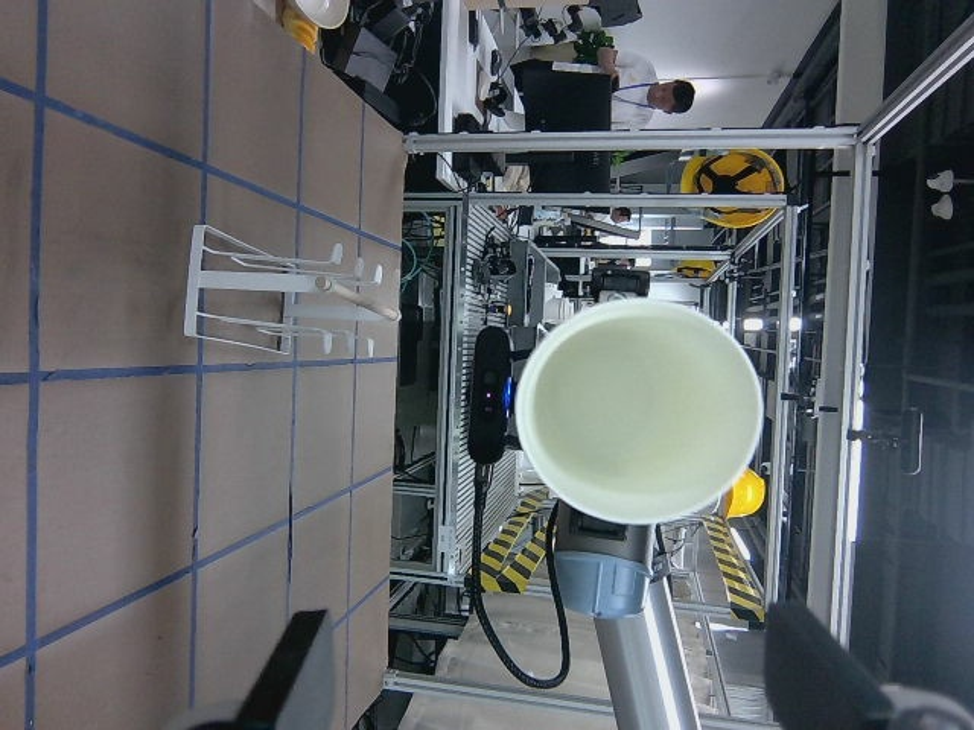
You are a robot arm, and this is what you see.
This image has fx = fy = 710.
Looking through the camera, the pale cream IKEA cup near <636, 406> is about 36.6cm away.
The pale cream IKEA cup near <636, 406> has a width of 11.1cm.
